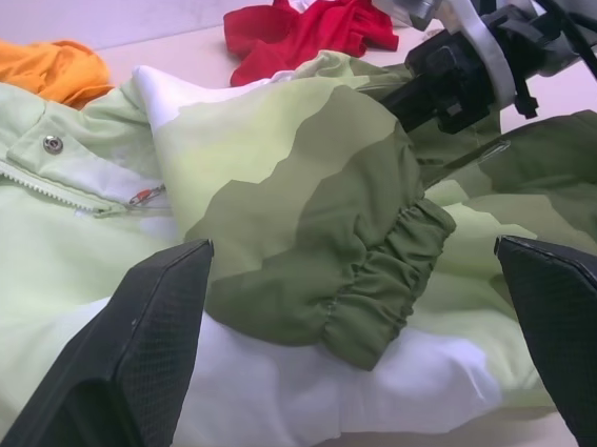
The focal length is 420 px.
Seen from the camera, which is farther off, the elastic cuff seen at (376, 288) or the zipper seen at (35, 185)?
zipper
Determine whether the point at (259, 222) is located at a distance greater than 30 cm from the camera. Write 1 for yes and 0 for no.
0
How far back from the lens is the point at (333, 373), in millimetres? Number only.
164
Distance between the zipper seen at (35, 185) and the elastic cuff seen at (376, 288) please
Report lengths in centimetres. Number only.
23.0
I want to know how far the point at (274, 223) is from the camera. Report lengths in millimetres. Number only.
165
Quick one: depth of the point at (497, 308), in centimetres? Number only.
18.8
